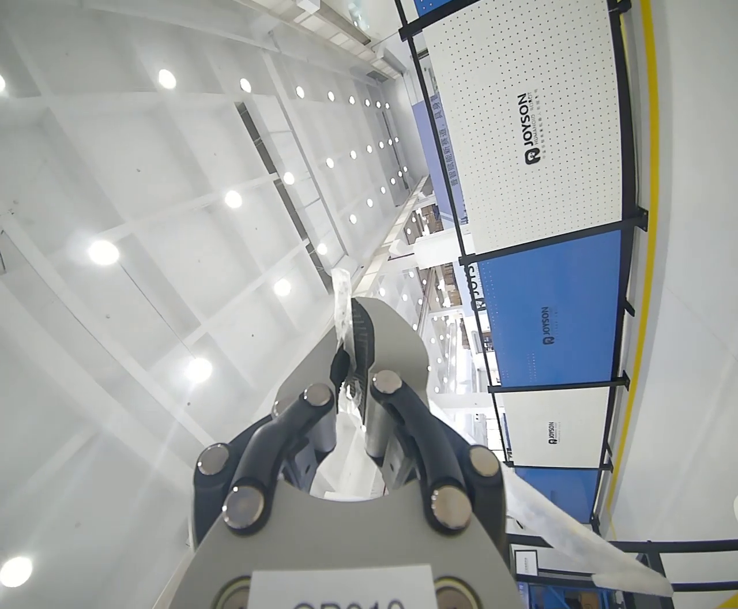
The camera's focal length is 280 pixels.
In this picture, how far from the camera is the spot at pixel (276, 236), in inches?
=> 223.2 in
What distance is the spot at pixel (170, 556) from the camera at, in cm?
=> 327.6 cm
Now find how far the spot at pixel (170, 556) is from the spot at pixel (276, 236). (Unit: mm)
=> 5135 mm
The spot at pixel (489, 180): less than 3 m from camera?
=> Yes
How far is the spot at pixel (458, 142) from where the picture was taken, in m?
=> 1.728 m
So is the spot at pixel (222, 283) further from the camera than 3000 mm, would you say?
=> Yes
